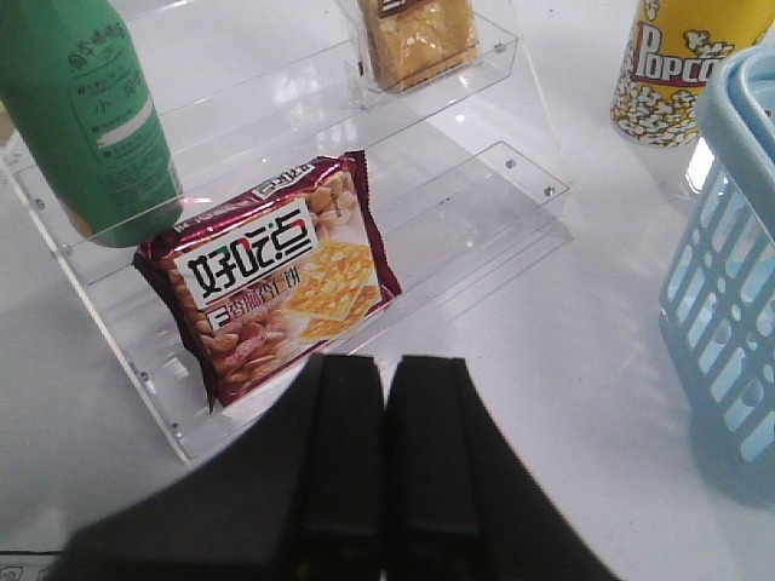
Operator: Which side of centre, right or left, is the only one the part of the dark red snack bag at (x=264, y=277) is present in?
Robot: left
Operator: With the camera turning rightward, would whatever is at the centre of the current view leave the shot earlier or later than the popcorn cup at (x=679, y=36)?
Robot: earlier
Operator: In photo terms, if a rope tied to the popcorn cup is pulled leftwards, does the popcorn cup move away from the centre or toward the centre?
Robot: toward the centre
